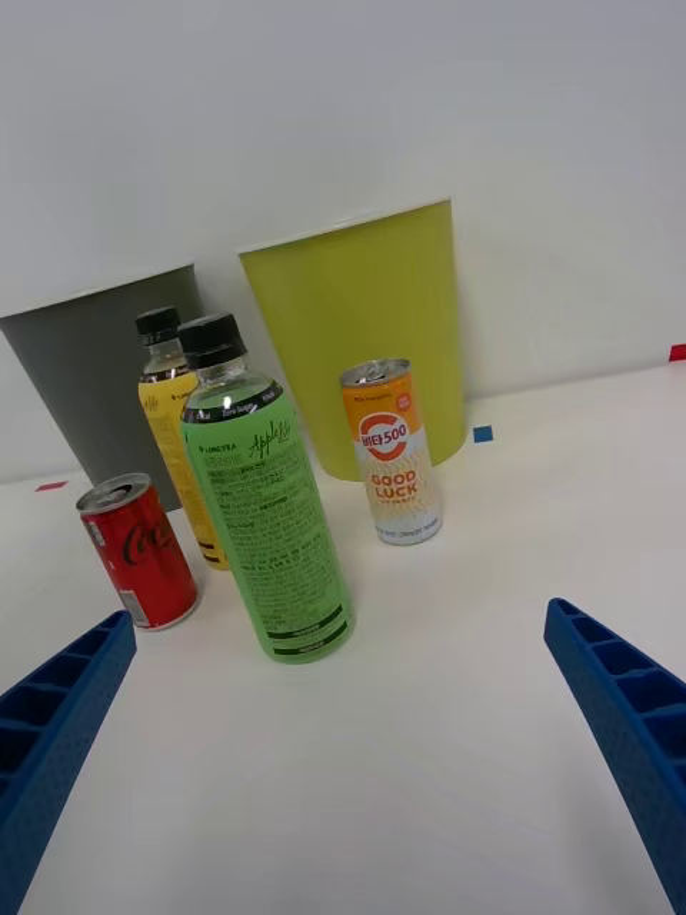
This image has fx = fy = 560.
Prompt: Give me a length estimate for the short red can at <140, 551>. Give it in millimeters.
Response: Estimated 114 mm.

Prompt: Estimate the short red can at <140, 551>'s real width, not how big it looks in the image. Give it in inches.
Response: Looks like 2.0 in.

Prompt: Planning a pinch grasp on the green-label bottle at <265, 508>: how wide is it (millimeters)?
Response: My estimate is 61 mm.

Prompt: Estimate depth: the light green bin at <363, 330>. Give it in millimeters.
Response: About 467 mm from the camera.

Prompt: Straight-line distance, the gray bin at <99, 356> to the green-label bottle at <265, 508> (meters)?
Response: They're about 0.300 m apart.

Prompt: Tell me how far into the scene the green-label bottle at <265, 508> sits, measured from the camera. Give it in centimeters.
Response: About 29.4 cm from the camera.

